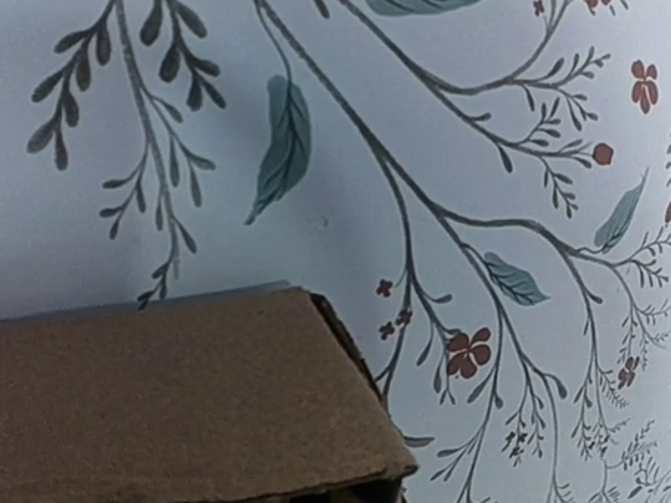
Compute the norm of the vector from the point at 52,496 to the point at 521,152. (in m) Return JSON. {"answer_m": 0.115}
Is the point at 157,102 nearer to the point the photo was taken from than the point at 52,496? Return JSON. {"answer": false}
I'd like the distance from the camera to the point at 497,145. (in m) Return JSON. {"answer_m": 0.110}
How far back from the lens is the point at 521,152? (in m) Return JSON. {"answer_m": 0.114}
Please estimate how far the point at 409,325 lies from the point at 6,382. (in m) Return JSON. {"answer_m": 0.084}
Determine whether the point at 571,276 is positioned at a distance of less than 0.3 m from the camera. Return JSON. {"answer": true}
